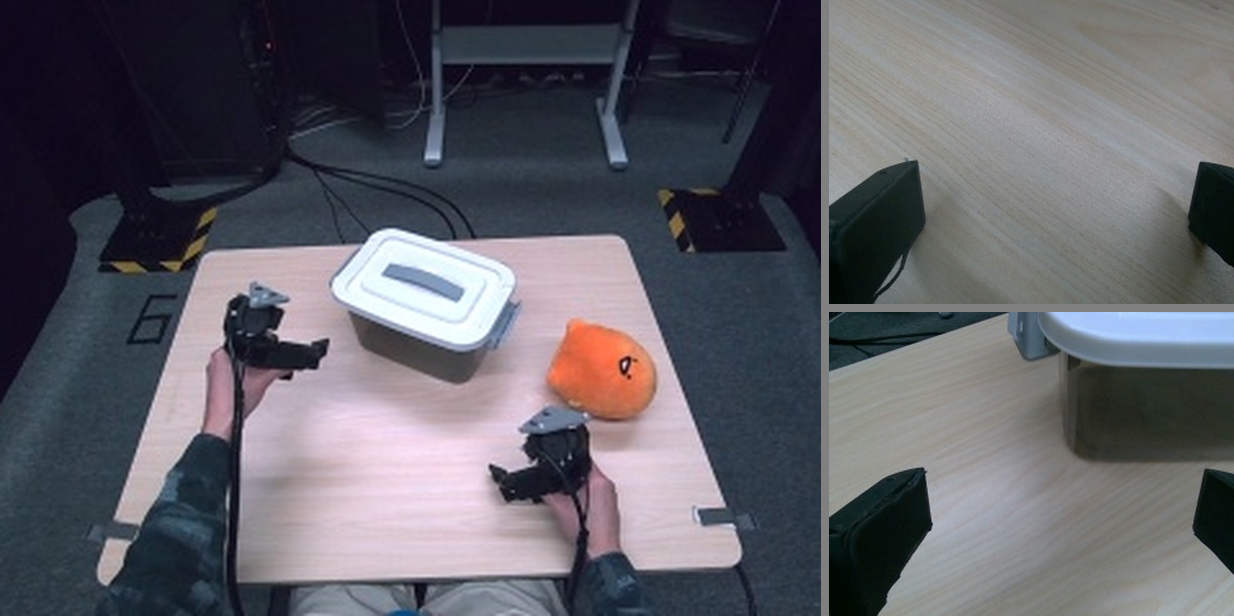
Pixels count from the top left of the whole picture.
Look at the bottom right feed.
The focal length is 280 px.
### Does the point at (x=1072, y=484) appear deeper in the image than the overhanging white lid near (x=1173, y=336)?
yes

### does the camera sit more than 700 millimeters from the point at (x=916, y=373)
no

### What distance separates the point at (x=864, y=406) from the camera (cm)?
That's 29.2 centimeters.

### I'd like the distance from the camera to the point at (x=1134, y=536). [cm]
About 20.7 centimeters from the camera.

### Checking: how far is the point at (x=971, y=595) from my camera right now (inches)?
It's about 7.6 inches away.

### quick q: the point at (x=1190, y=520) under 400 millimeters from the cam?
yes

